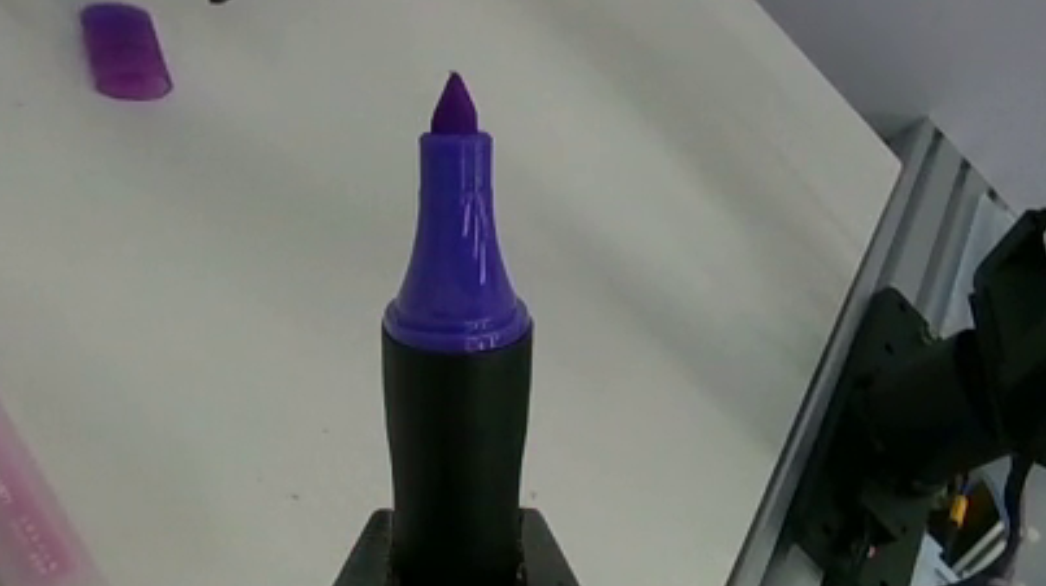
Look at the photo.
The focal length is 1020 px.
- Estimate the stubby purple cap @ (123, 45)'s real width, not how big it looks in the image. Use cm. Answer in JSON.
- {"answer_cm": 2.4}
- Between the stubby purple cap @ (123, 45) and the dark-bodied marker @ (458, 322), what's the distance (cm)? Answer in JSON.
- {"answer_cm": 29.7}
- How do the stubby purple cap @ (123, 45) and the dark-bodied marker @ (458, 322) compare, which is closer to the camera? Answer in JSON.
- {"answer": "dark-bodied marker"}
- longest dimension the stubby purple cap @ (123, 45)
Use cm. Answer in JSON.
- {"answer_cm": 3.6}
